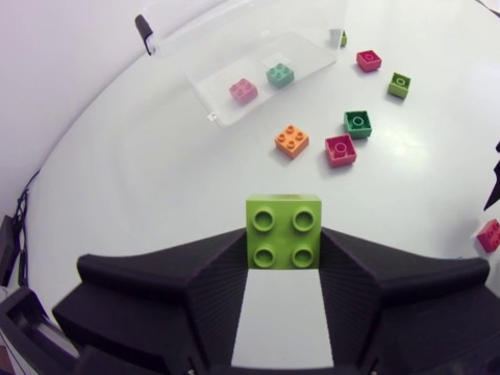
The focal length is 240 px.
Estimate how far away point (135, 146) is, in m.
0.357
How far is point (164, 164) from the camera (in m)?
0.331
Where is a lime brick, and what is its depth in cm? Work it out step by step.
Position in the image: (283, 231)
Edge pixels: (246, 231), (320, 231)
Size in pixels = 320 − 246 = 74 px
Physical size ≈ 3.1 cm
Depth = focal length × physical size ÷ size in pixels = 240 × 3.1 ÷ 74 = 10.1 cm
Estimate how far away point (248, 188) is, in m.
0.295
